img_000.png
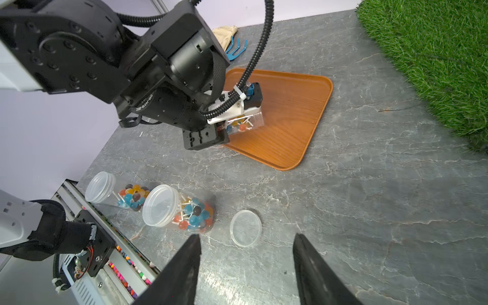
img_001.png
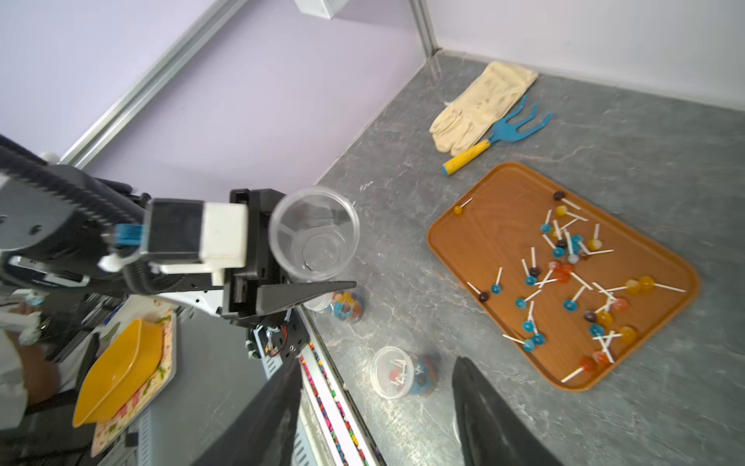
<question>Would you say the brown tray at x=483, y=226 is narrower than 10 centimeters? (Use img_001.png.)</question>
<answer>No</answer>
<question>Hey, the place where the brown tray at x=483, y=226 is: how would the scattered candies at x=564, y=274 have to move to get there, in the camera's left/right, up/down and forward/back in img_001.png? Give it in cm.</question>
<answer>7.6 centimeters left / 6.5 centimeters up / 9.6 centimeters forward</answer>
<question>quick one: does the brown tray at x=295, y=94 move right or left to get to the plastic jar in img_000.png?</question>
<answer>Left</answer>
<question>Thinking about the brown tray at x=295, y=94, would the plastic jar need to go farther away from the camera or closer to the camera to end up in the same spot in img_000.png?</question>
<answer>Farther</answer>
